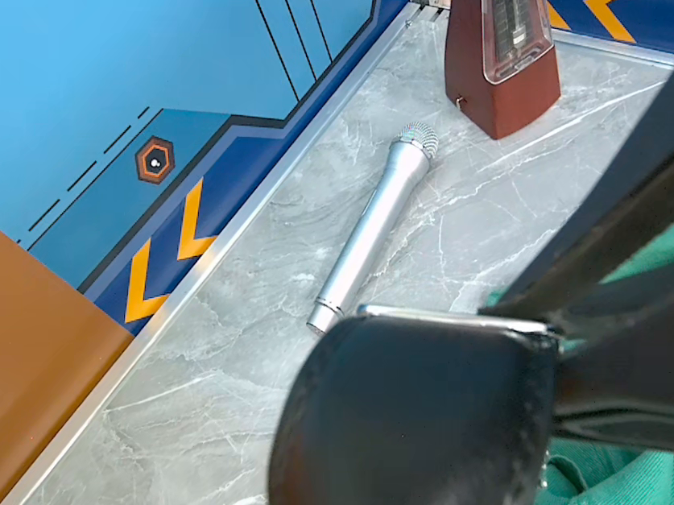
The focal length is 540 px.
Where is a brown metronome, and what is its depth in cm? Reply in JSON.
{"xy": [498, 62], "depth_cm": 54.3}
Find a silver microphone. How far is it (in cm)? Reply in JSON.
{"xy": [412, 149], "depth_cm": 55.9}
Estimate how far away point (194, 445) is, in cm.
49.1
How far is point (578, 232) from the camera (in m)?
0.090
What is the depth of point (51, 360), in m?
0.523
